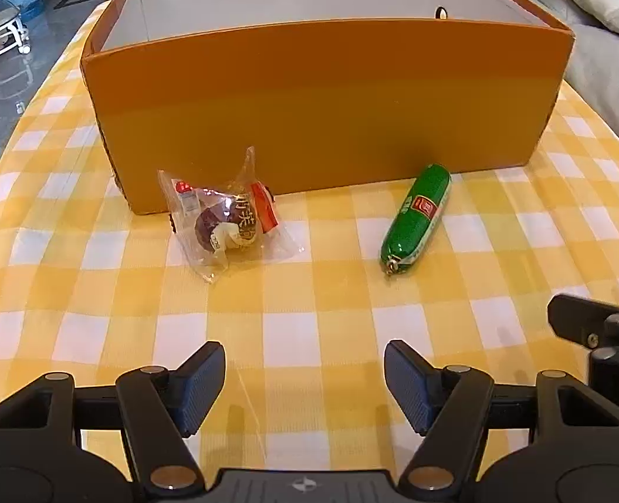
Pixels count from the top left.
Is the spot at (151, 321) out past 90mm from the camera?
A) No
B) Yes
B

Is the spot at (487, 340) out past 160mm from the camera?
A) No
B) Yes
B

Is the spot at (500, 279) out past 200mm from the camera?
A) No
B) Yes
B

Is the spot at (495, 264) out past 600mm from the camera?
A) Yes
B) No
B

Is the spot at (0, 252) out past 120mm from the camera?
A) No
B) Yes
B

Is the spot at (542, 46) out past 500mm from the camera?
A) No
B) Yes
A

